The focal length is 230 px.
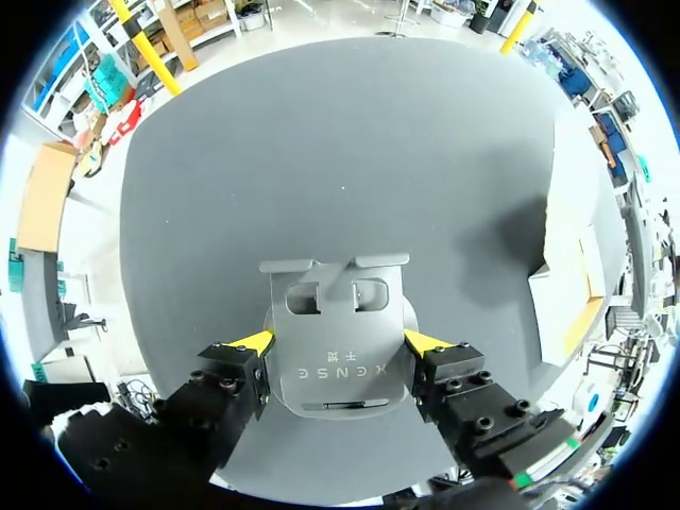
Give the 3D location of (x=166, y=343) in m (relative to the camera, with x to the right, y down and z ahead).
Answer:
(-0.203, 0.109, 0.183)

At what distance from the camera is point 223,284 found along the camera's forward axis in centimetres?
19.8

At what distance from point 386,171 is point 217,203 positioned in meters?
0.182

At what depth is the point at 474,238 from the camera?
21.5 cm

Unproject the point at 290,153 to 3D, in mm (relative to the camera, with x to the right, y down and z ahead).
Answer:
(-55, -103, 221)

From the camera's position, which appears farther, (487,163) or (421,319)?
(487,163)

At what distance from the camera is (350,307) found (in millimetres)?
97

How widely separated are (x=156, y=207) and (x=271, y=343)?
0.809 feet

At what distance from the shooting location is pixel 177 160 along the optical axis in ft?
0.707

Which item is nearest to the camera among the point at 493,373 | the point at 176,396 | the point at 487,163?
the point at 176,396

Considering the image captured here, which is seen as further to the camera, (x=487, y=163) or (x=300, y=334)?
(x=487, y=163)

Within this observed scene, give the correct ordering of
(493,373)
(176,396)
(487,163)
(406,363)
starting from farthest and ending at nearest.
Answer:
1. (487,163)
2. (493,373)
3. (406,363)
4. (176,396)

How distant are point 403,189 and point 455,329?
156 mm

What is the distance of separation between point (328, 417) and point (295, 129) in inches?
10.41

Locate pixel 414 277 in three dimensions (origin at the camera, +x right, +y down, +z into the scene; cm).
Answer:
(7.0, 2.7, 20.7)

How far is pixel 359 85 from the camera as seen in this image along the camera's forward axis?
24.0cm

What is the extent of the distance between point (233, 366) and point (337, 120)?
25.4cm

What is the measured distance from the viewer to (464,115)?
0.794 ft

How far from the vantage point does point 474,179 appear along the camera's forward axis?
22.6cm

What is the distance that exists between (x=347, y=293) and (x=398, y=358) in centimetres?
4.0

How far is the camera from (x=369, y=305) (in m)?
0.101

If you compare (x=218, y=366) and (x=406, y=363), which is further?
(x=406, y=363)

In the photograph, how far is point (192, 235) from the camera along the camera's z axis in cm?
20.4
